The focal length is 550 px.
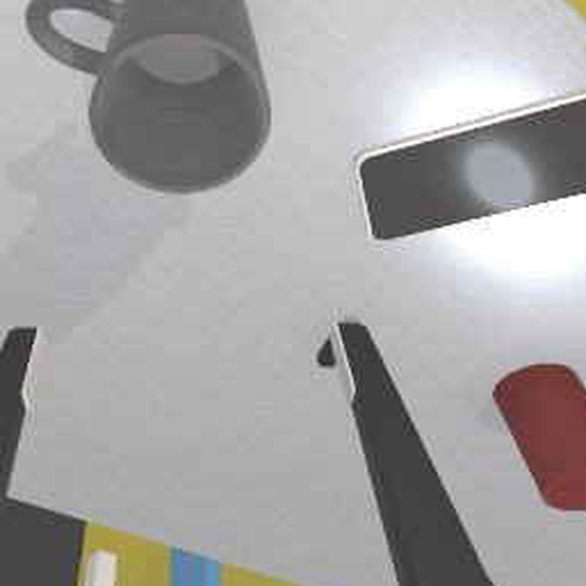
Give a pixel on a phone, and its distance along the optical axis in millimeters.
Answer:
(500, 163), 363 millimeters

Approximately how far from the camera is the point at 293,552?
0.804 meters

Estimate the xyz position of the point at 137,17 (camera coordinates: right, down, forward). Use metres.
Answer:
(-0.061, -0.109, 0.195)

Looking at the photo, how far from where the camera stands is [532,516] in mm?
774

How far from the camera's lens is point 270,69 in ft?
0.977

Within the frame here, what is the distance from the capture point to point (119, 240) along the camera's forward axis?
0.376 m

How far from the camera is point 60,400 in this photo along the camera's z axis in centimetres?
50.8

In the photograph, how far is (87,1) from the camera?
0.224 metres

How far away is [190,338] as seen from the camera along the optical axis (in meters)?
0.465

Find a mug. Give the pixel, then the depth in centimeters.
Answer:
[167,90], 28.1 centimeters

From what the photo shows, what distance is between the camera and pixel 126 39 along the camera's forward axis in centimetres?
18.2
